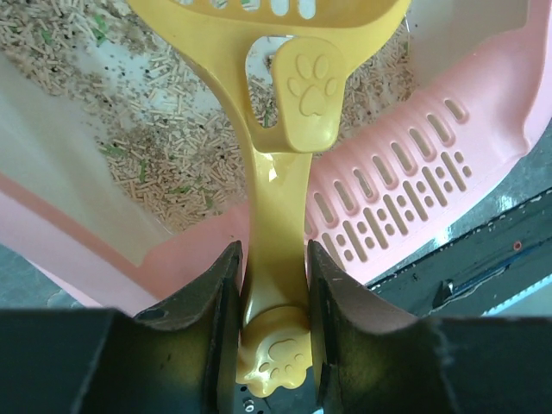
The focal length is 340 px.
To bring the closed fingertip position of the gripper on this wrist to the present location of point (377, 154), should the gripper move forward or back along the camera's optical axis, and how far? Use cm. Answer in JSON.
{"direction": "forward", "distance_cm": 2.3}

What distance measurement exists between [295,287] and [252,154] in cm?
5.3

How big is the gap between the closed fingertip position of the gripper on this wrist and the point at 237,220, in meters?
0.030

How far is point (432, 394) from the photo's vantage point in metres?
0.042

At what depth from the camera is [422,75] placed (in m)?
0.252

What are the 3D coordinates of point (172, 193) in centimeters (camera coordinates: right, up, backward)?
(-7.5, 1.0, -23.2)

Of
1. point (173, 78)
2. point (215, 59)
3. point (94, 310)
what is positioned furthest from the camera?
point (173, 78)

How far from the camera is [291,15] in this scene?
0.309 ft

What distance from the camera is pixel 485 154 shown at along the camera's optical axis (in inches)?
6.99

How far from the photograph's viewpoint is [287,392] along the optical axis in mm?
335

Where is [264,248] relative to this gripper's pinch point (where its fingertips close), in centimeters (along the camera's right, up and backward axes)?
(-0.4, 0.5, 3.2)

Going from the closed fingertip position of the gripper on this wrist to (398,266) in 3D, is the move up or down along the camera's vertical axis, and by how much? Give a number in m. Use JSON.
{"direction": "down", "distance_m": 0.036}

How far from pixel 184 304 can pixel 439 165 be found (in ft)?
0.485

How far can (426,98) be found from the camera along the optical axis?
175mm

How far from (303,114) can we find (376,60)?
182 mm

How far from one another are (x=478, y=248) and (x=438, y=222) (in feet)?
0.651

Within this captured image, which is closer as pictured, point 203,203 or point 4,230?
point 4,230

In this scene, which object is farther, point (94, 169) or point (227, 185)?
point (227, 185)

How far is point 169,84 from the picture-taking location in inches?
8.23

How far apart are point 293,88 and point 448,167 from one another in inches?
4.86

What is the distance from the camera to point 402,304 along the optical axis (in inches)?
13.28

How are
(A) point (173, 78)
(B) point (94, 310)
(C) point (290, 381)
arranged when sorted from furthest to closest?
(A) point (173, 78)
(C) point (290, 381)
(B) point (94, 310)

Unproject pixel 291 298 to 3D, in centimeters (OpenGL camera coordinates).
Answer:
(0.4, -3.4, -12.7)

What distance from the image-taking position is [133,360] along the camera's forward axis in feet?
0.146

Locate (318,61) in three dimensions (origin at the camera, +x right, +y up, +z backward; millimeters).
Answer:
(10, 37, -86)

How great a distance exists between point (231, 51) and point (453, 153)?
0.435ft

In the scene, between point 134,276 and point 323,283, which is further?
point 134,276
